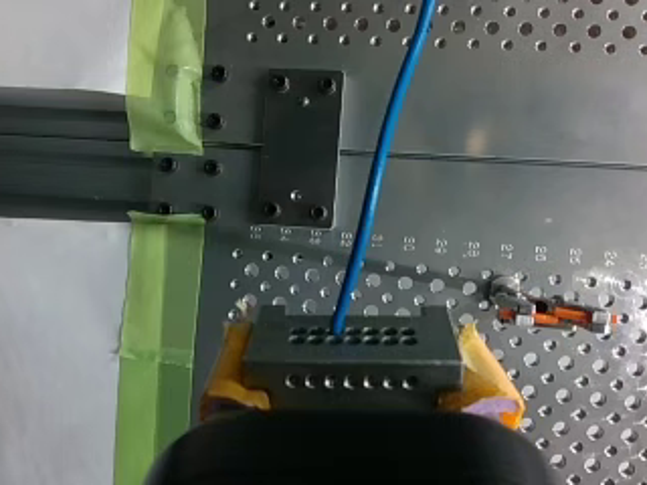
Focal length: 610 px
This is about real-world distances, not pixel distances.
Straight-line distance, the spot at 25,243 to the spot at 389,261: 24.9 cm.
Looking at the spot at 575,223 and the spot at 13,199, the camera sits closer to the spot at 575,223.
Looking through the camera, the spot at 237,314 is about 39.8 cm away.
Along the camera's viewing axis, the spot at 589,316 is 21.1 cm out.
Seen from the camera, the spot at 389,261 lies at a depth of 38.3 cm.
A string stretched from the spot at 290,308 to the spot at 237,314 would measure 3.5 cm.
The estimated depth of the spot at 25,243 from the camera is 42.5 cm.
